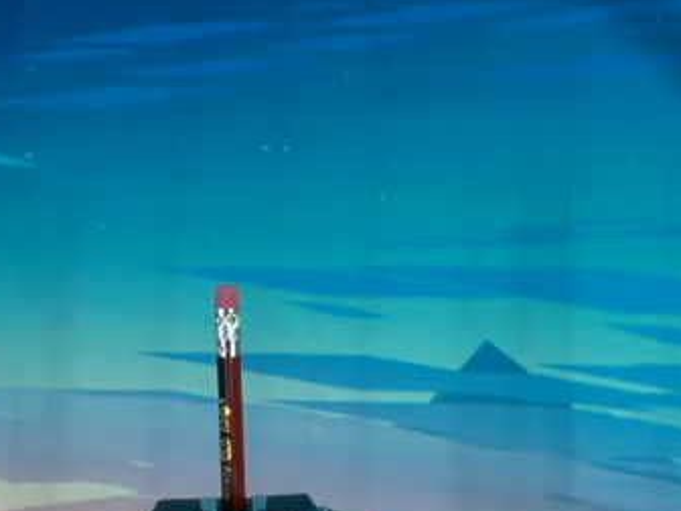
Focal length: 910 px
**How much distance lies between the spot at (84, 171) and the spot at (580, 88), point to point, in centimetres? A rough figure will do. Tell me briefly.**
Somewhere around 20 centimeters.

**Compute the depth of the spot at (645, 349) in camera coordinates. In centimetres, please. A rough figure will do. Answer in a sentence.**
The camera is 37 centimeters from the spot at (645, 349).

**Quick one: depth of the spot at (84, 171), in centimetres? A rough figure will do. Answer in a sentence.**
The camera is 36 centimeters from the spot at (84, 171).

